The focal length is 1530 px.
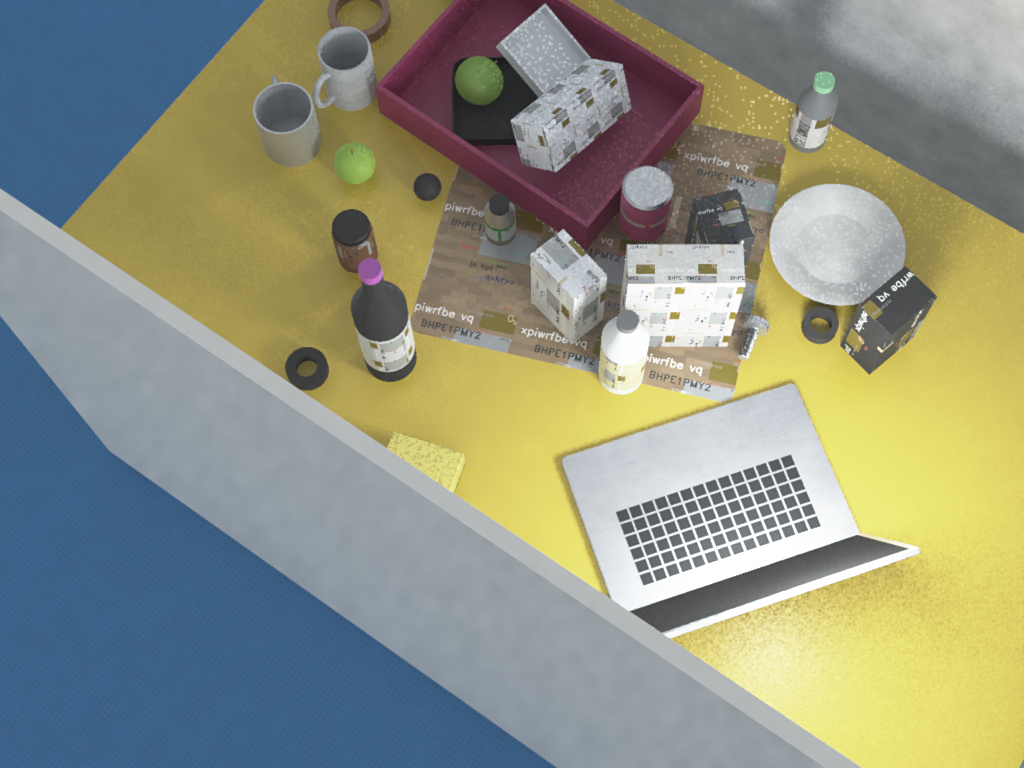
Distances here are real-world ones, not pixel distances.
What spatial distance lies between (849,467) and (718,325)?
0.899 ft

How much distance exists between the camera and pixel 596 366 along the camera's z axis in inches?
88.01

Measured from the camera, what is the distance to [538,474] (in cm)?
217.7

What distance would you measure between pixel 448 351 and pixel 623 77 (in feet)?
1.629

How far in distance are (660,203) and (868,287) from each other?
33.7 cm

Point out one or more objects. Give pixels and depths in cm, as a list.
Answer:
- bottle (814,114): 225.7 cm
- mug (350,82): 232.6 cm

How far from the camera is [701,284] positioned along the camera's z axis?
6.708 ft

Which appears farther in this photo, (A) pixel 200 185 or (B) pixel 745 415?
(A) pixel 200 185

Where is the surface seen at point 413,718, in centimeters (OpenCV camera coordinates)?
(-17.6, 59.9, 274.4)

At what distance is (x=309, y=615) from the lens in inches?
110.87

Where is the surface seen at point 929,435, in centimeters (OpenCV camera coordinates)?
(59.6, 7.4, 218.8)

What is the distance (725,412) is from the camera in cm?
219.4

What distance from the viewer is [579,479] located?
216.1 cm

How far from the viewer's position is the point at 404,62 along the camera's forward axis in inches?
92.37

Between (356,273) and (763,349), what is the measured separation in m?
0.613

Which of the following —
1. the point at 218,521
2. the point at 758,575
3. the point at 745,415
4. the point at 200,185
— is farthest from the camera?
the point at 218,521

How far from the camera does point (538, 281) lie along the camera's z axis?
2.183m
